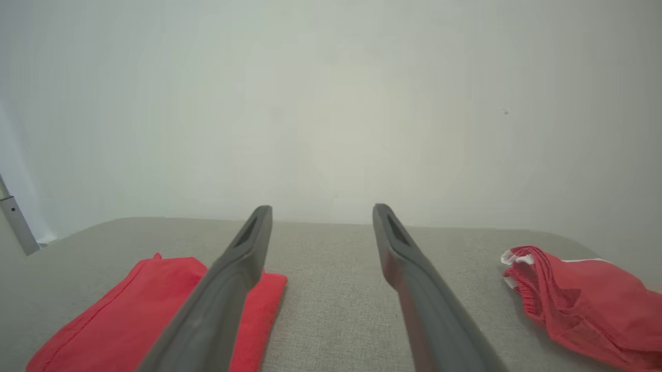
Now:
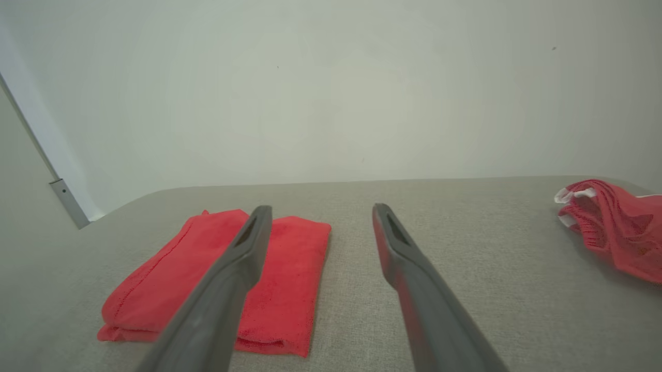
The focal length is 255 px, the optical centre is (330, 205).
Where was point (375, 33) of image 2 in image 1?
[346, 87]
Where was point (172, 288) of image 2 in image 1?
[106, 347]
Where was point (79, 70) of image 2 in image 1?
[49, 89]
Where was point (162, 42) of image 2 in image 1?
[139, 72]
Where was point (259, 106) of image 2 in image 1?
[232, 142]
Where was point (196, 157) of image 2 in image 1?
[162, 186]
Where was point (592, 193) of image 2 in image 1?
[531, 260]
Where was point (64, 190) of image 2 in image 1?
[13, 209]
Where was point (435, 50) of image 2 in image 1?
[400, 107]
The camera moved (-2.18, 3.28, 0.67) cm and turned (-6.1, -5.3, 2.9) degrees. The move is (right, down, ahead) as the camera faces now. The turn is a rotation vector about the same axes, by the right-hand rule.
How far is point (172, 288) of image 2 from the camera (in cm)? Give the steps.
In image 1: (106, 347)
Lens distortion: too large to triangulate
Depth by eye ~ 25.0 cm
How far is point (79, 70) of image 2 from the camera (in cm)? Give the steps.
In image 1: (49, 89)
Lens distortion: too large to triangulate
Depth by eye ~ 77.7 cm
